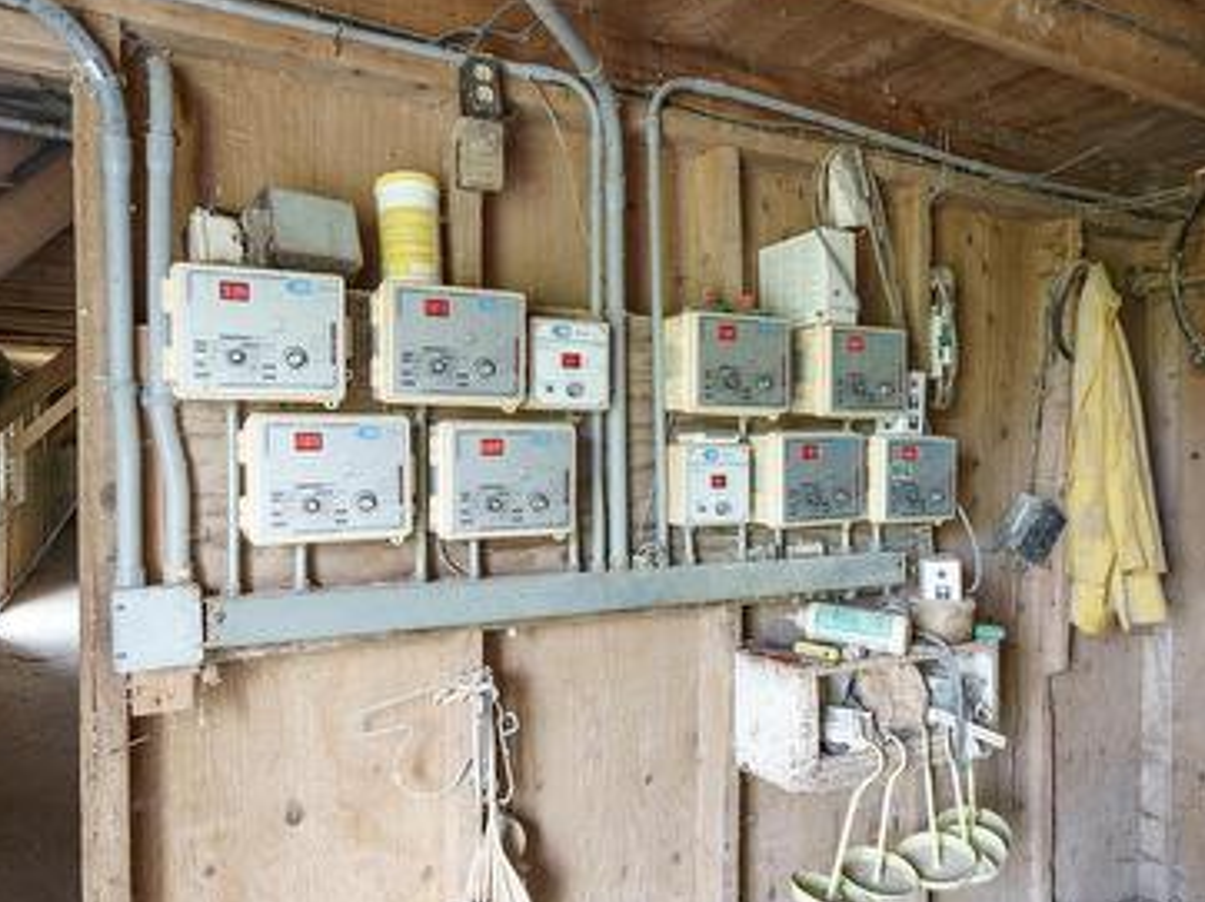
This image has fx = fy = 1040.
**Question:** Jaw opening for the yellow plastic container?
Options: 0.2 ft | 0.3 ft
**Answer:** 0.3 ft

**Question:** Any idea how wide the electrical control box at pixel (x=254, y=334) is?
Options: 1.8 ft | 0.8 ft
**Answer:** 0.8 ft

**Question:** real length of the yellow plastic container?
Options: 0.6 ft | 1.0 ft
**Answer:** 0.6 ft

**Question:** how far away is the yellow plastic container from the camera in this shot
Options: 8.5 ft | 5.3 ft
**Answer:** 5.3 ft

**Question:** How far is the vertical metal pipe at pixel (x=158, y=331) from me, looking through this camera?
Options: 5.0 ft | 7.3 ft
**Answer:** 5.0 ft

